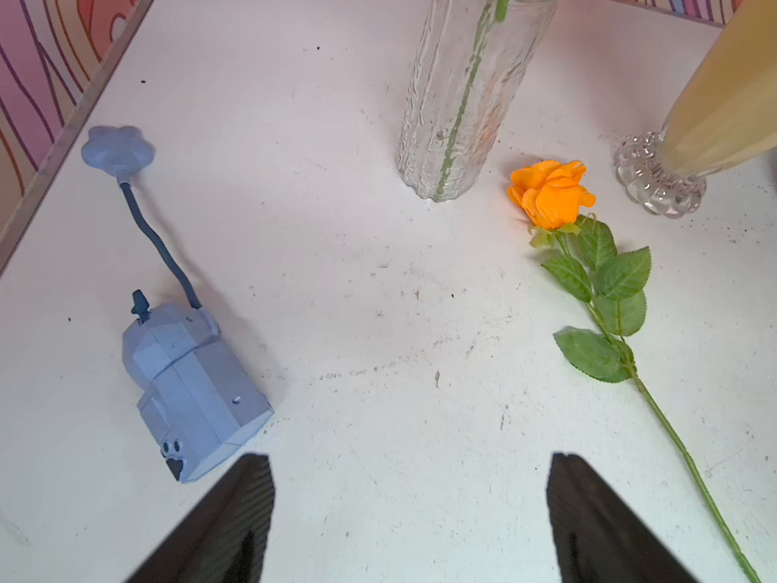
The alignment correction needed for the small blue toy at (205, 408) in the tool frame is 114 millimeters left and 105 millimeters down.
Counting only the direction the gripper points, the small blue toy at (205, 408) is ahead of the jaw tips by 115 millimeters.
